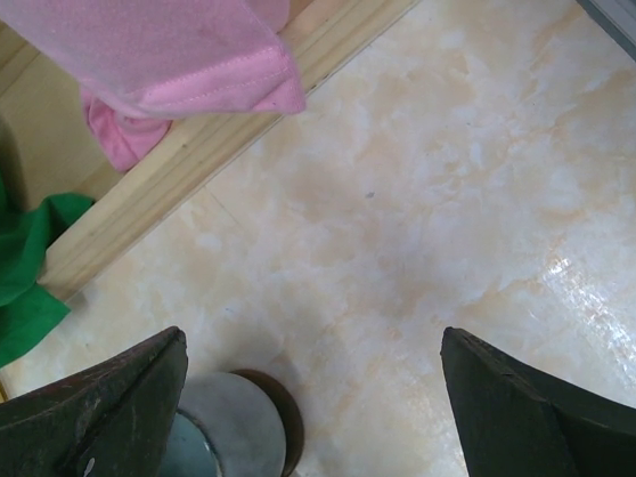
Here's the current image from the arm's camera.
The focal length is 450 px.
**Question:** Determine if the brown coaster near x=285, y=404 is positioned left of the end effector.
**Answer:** yes

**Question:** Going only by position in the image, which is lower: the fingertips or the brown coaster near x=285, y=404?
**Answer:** In the image, the brown coaster near x=285, y=404 appears lower than the fingertips.

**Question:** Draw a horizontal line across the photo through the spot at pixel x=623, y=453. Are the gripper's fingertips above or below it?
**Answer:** In the photo, the gripper's fingertips are above the spot at pixel x=623, y=453.

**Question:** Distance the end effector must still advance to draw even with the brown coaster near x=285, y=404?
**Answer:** Something like 5.7 centimeters.

